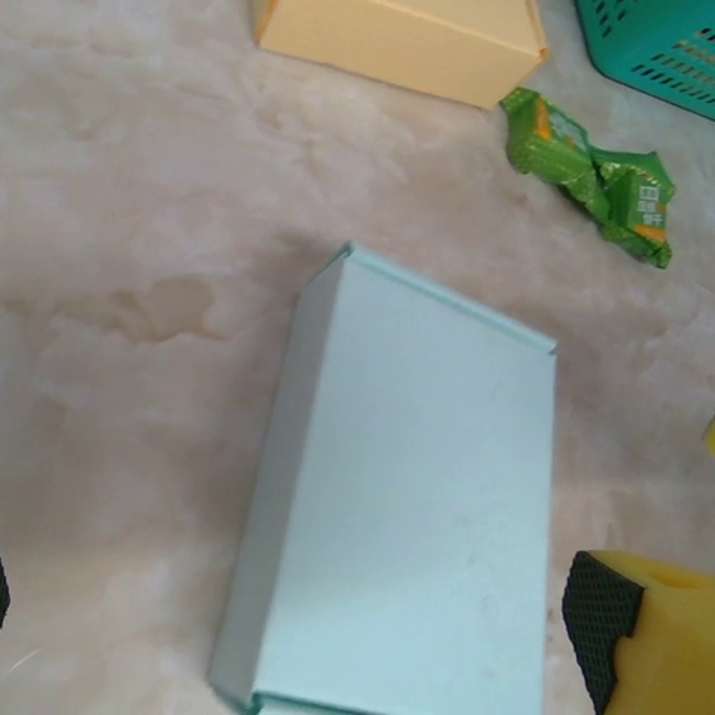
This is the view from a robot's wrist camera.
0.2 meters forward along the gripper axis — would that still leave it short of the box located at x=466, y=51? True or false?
True.
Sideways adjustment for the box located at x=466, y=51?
0.092 meters right.
